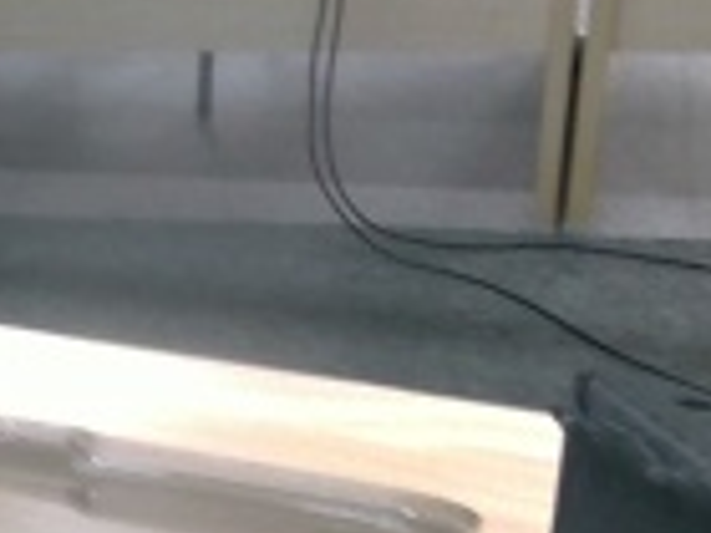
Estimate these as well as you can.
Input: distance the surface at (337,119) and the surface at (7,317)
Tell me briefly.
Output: I get 0.60 meters.
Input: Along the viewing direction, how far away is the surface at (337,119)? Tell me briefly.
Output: It's about 1.72 meters away.
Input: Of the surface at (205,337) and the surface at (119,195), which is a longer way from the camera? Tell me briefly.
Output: the surface at (119,195)
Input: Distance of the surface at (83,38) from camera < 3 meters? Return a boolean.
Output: True
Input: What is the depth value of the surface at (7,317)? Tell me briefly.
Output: The camera is 1.39 meters from the surface at (7,317).
